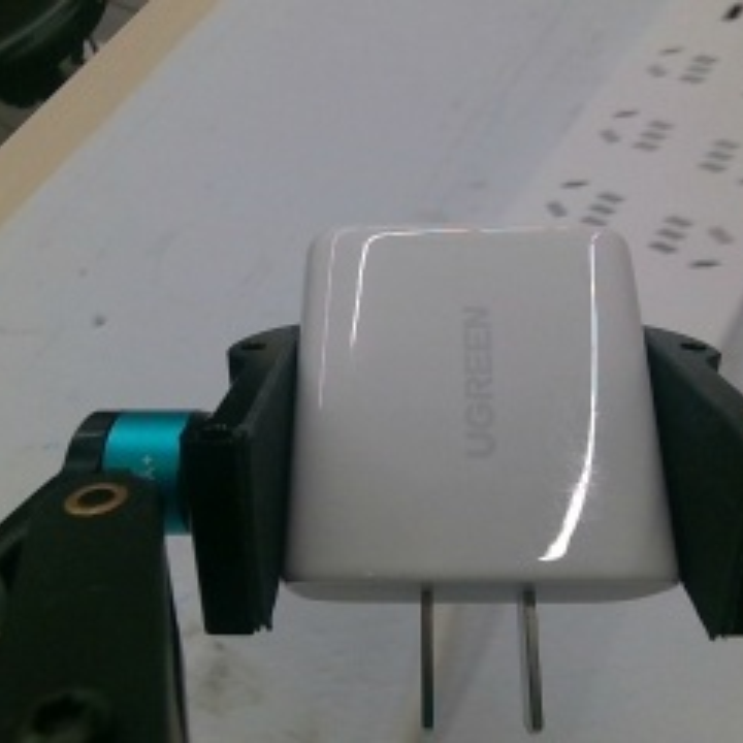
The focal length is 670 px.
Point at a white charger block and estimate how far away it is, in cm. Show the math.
Position in the image: (481, 487)
Edge pixels: (481, 230), (481, 599)
Size in pixels = 599 - 230 = 369 px
Physical size ~ 5.4 cm
Depth = focal length * physical size / size in pixels = 670 * 5.4 / 369 = 9.8 cm
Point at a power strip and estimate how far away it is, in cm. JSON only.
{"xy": [682, 162], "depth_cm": 24.5}
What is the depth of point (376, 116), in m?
0.329
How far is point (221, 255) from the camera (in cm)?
29.9
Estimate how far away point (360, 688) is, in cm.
19.9
